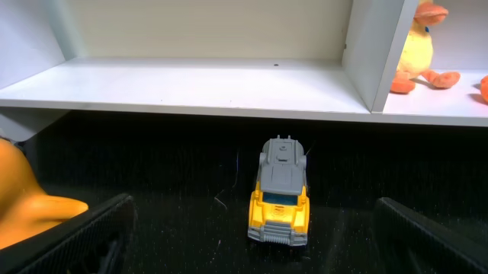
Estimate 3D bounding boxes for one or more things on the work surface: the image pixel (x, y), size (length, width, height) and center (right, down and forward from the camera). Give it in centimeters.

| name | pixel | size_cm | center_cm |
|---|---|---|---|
| yellow toy truck | [279, 208] | [9.2, 5.4, 7.3] | [3.7, 6.1, 26.1] |

